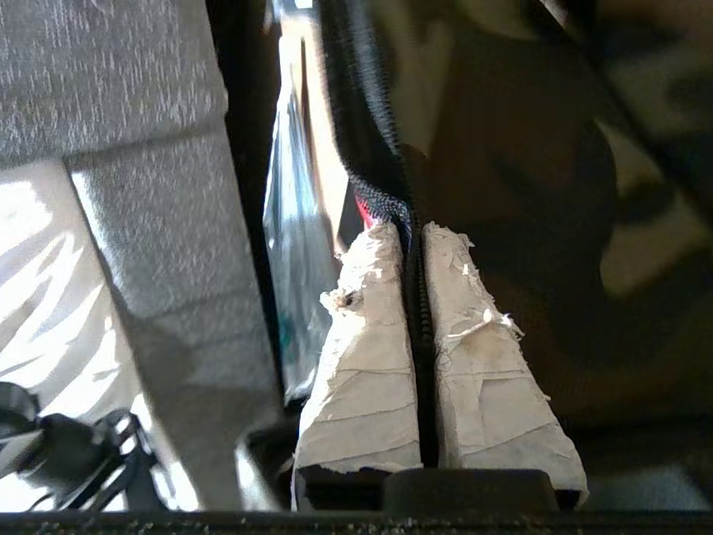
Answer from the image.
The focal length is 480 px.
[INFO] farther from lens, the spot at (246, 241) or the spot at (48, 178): the spot at (246, 241)
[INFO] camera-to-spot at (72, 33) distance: 0.56 meters
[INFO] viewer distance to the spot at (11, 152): 0.57 meters
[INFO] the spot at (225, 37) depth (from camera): 0.68 meters
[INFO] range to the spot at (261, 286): 0.83 meters
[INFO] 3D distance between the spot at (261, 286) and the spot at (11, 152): 0.39 meters
